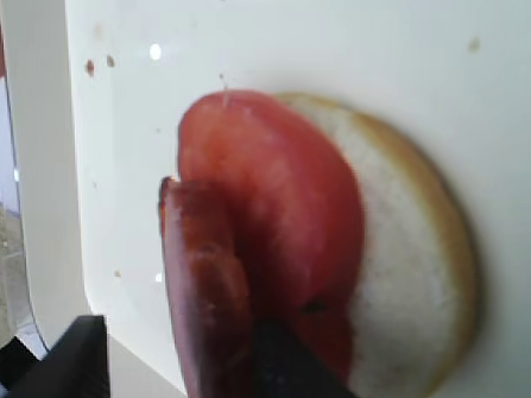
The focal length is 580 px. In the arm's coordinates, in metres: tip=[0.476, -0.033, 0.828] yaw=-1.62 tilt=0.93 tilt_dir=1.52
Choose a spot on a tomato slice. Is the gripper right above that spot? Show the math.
Tomato slice: at (285, 181)
Going straight down, the gripper lands at: (209, 348)
Error right in the image: about -0.003 m
Error up in the image: about 0.033 m
Image right, in the arm's axes = (cos(yaw), sin(yaw)) = (cos(-1.62), sin(-1.62)) = (-0.049, -0.999)
Image up, in the arm's axes = (-sin(yaw), cos(yaw)) = (0.999, -0.049)
Move = error right * image right + error up * image up = -0.003 * (-0.049, -0.999) + 0.033 * (0.999, -0.049) = (0.033, 0.001) m
Goal = tip + move = (0.476, -0.033) + (0.033, 0.001) = (0.509, -0.032) m
Distance to move = sqrt(0.033^2 + 0.001^2) = 0.033 m
Lined up (within 0.02 m)? 0.033 >= 0.02, so no
